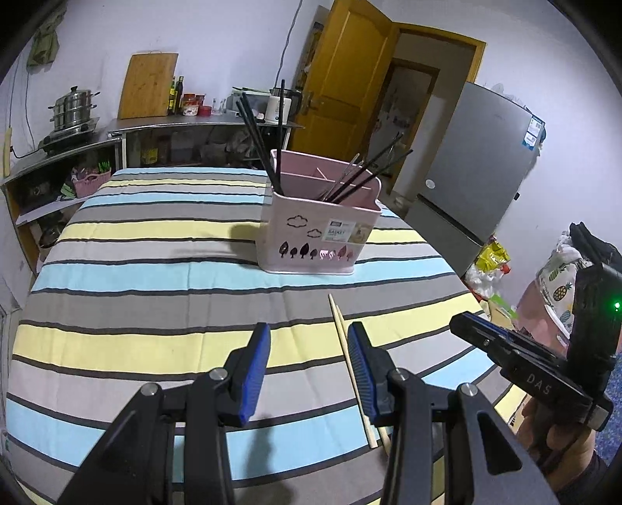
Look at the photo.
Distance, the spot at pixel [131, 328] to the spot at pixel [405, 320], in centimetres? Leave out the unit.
34.1
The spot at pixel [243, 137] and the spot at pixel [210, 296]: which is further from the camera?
spot at pixel [243, 137]
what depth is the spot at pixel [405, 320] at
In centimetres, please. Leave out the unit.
31.2
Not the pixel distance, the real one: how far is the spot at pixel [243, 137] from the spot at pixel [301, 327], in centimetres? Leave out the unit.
162.3
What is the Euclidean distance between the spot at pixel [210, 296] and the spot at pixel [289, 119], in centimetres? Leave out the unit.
156.9
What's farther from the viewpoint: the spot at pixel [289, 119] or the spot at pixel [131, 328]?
spot at pixel [289, 119]
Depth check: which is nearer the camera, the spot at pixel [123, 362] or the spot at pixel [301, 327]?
spot at pixel [123, 362]
